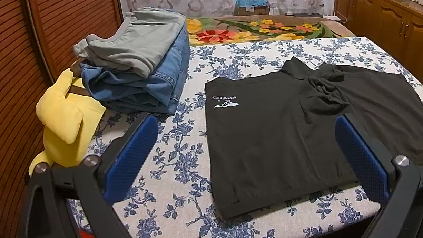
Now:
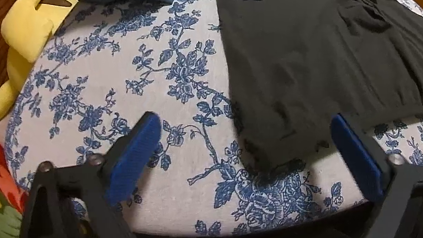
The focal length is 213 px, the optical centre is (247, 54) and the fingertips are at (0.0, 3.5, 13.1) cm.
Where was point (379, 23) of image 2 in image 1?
[333, 107]
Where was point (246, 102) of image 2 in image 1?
[217, 184]
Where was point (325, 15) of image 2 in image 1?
[287, 108]
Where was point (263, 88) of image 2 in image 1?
[229, 174]
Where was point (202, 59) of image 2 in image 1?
[194, 157]
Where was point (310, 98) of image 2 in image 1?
[259, 179]
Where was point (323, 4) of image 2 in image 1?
[287, 98]
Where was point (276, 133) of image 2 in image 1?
[230, 200]
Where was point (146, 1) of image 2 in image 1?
[156, 113]
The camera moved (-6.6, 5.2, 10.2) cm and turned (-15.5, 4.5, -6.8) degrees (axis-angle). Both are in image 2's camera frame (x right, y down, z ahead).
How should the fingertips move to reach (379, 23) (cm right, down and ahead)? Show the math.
Match in image 1: (333, 107)
Lens distortion: too large to triangulate
Depth by eye ~ 24.0 cm
Right of the camera ~ 17.4 cm
Down from the camera ~ -4.0 cm
From the fingertips = (right, down, depth) - fingertips = (17.4, -4.0, 24.0) - (0.0, 3.5, 13.1) = (17.4, -7.5, 10.9) cm
Between the fingers? no
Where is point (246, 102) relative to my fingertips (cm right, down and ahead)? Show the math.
Match in image 1: (217, 184)
Lens distortion: too large to triangulate
Depth by eye ~ 13.8 cm
Right of the camera = (x - centre x) * depth / focal length = (246 - 247) * 13.8 / 213 = -0.1 cm
Down from the camera = (y - centre y) * depth / focal length = (102 - 54) * 13.8 / 213 = 3.1 cm
From the fingertips = (right, down, depth) - fingertips = (-0.1, 3.1, 13.8) - (0.0, 3.5, 13.1) = (-0.1, -0.4, 0.7) cm
Between the fingers? maybe
